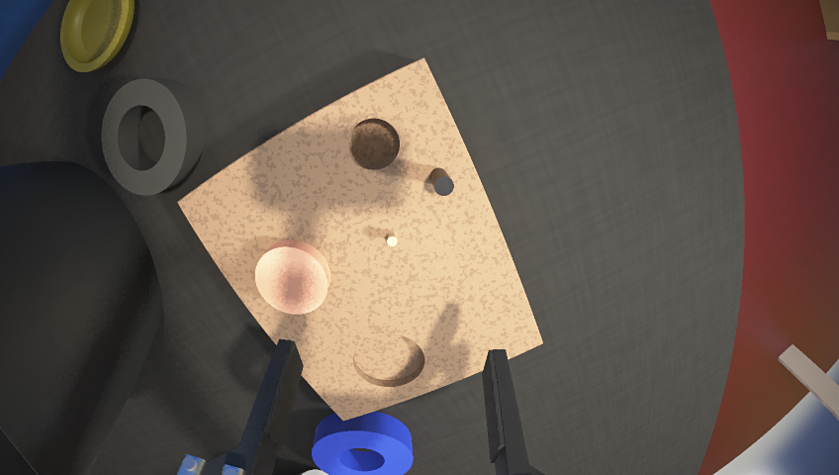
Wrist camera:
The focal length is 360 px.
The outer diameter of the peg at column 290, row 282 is 3.5 centimeters.
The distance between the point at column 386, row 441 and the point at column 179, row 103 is 22.9 centimeters.
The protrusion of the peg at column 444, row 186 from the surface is 1.8 centimeters.
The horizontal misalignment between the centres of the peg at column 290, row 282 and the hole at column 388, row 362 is 7.0 centimeters.
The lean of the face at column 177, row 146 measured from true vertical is 90°.
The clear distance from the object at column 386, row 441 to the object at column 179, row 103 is 17.6 centimeters.
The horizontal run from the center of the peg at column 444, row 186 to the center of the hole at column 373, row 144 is 3.1 centimeters.
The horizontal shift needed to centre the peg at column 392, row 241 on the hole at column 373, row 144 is 4.1 centimeters.
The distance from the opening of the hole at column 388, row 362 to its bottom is 0.6 centimeters.
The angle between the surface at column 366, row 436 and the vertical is 89°.
